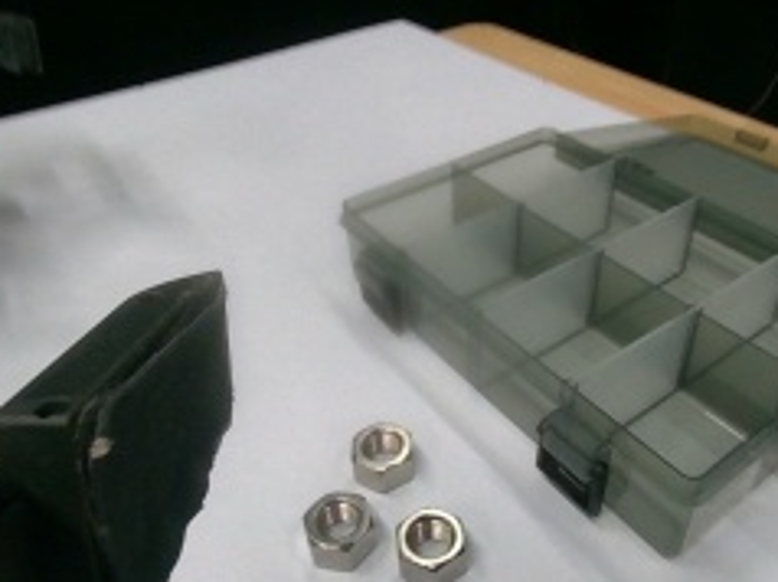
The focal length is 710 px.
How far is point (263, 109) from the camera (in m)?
0.517
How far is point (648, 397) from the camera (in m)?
0.265
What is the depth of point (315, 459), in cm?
25.8
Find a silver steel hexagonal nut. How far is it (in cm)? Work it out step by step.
Location: (384, 452)
Endpoints: (382, 423), (382, 492)
Size in pixels = 492 - 423 = 69 px
Actual size ≈ 2.4 cm
Depth = focal length · actual size / size in pixels = 710 · 2.4 / 69 = 24.7 cm
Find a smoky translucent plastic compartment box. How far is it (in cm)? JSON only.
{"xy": [596, 256], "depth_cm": 28.6}
